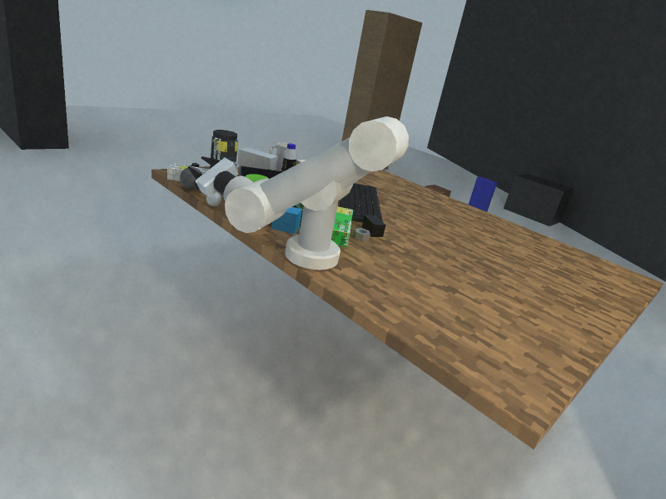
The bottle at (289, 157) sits 1.54m from the camera.
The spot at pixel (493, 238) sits 1.38m from the camera.
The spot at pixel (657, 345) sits 2.28m from the camera.
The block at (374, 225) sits 1.20m from the camera.
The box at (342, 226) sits 1.14m from the camera.
